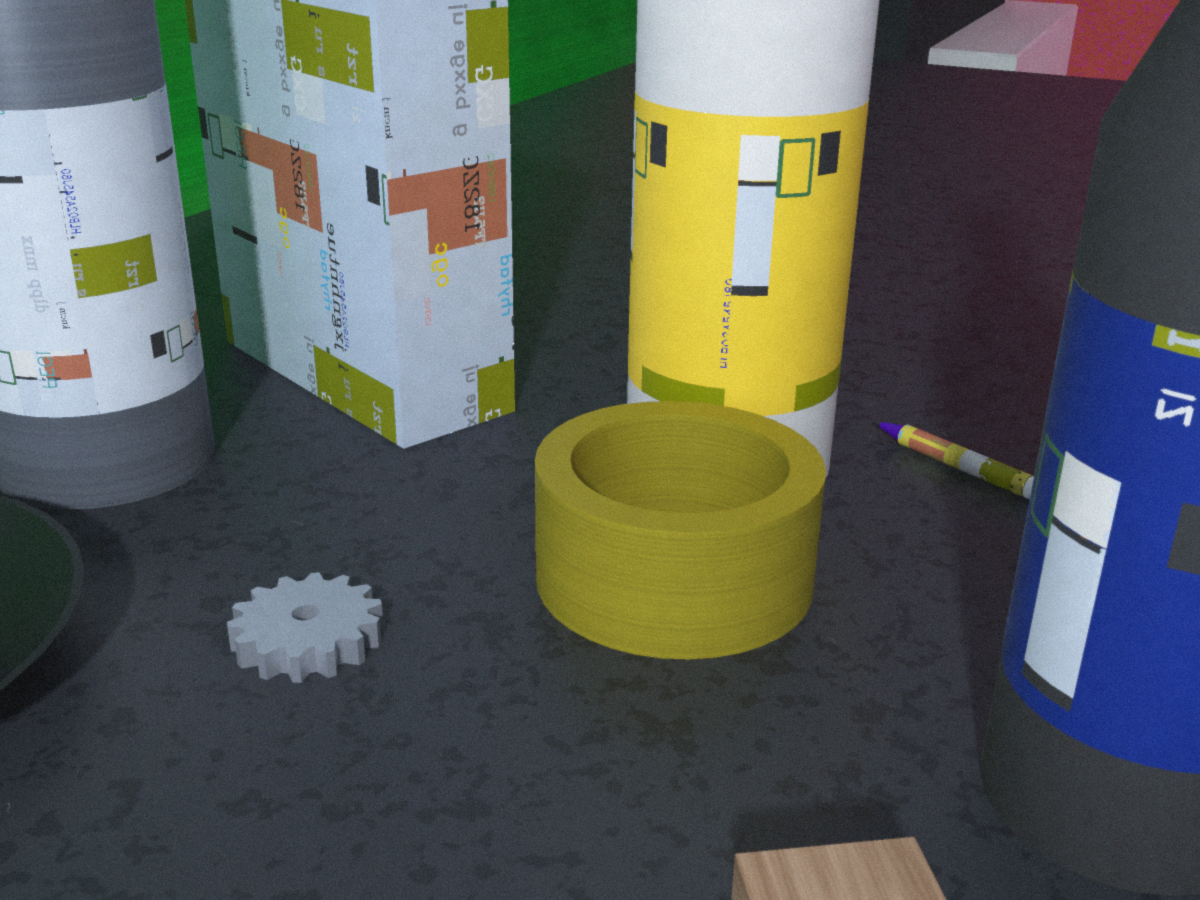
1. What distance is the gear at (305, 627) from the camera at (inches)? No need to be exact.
roughly 16 inches
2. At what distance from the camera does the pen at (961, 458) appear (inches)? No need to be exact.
roughly 21 inches
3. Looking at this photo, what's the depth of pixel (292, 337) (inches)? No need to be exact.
roughly 24 inches
